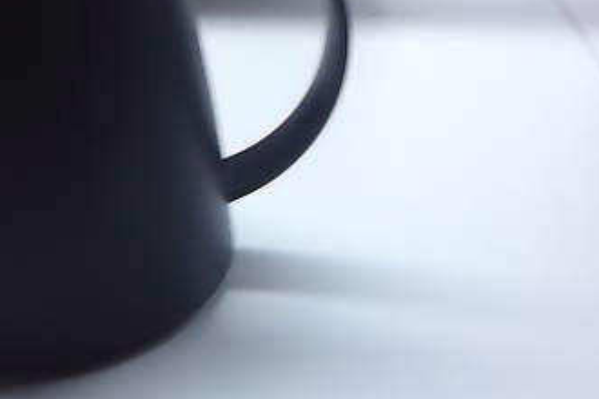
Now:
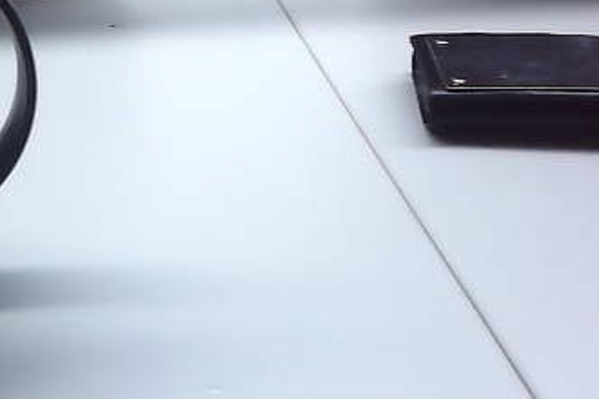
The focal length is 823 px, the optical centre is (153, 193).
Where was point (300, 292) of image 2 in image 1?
[598, 322]
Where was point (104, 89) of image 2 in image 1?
[367, 80]
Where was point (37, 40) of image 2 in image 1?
[295, 24]
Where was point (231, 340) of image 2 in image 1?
[519, 361]
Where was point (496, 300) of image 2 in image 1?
out of view
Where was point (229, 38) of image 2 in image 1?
[503, 38]
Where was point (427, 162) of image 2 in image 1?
out of view
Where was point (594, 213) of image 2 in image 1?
out of view
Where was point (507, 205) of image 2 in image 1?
out of view
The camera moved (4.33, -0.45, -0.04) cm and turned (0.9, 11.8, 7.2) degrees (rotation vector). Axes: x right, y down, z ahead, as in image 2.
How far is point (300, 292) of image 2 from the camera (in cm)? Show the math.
Match in image 1: (598, 322)
Lens distortion: small
Without the rotation = (598, 322) rotated by (-0.9, -11.8, -7.2) degrees = (411, 282)
Disparity in x = 411 - 300 = 111 px
Pixels from centre = 411 - 153 = 258 px
Depth = (focal length · move right - pixels from centre · move ahead) / disparity = (823 · 4.33 - 258 · (-0.04)) / 111 = (3563.59 - (-10.32)) / 111 = 3573.91 / 111 = 32.2 cm
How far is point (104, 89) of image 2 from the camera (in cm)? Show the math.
Match in image 1: (367, 80)
Lens distortion: small
Without the rotation = (367, 80) rotated by (-0.9, -11.8, -7.2) degrees = (179, 82)
Disparity in x = 179 - 104 = 75 px
Pixels from centre = 179 - 153 = 26 px
Depth = (focal length · move right - pixels from centre · move ahead) / disparity = (823 · 4.33 - 26 · (-0.04)) / 75 = (3563.59 - (-1.04)) / 75 = 3564.63 / 75 = 47.5 cm
